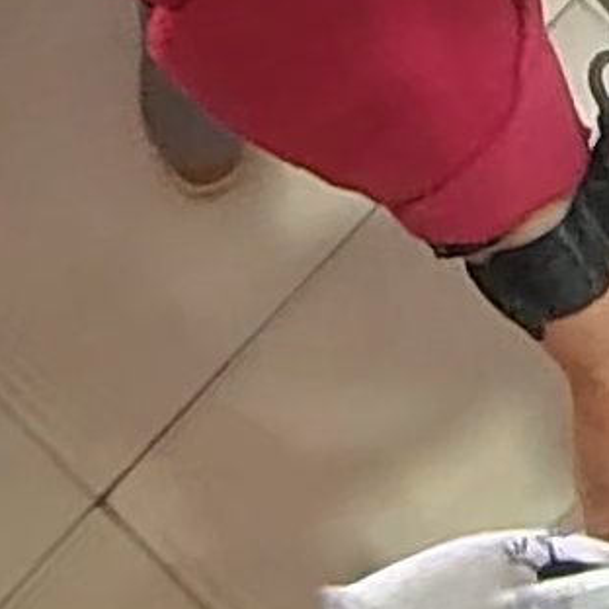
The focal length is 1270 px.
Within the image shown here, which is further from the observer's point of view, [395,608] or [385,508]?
[385,508]

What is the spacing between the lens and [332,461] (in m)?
1.026

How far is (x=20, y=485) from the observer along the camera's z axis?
143.8 cm

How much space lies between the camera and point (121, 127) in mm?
1060

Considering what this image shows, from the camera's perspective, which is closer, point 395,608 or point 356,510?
point 395,608

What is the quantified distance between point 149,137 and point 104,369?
0.192 metres

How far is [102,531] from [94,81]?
1.388ft

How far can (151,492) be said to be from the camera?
3.441 feet

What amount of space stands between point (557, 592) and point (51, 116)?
2.159ft

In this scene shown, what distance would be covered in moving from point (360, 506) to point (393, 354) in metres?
0.121

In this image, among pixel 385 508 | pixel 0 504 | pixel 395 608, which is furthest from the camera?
pixel 0 504

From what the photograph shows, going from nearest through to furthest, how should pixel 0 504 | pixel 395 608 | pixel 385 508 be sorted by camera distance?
pixel 395 608, pixel 385 508, pixel 0 504

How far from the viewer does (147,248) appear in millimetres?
1065

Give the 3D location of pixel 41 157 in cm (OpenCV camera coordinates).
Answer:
(-21.2, -12.0, 105.2)

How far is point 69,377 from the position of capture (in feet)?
3.463

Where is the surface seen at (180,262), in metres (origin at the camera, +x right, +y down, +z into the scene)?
(-0.101, -0.035, 1.069)

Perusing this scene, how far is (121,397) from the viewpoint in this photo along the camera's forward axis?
3.473 ft

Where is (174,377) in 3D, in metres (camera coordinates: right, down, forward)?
(-0.104, 0.058, 1.063)

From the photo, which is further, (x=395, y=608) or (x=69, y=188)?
(x=69, y=188)

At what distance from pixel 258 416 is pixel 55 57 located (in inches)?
13.18

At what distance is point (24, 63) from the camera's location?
104.2cm

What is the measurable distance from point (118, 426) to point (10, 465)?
1.388ft

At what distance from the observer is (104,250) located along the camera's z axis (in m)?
1.062
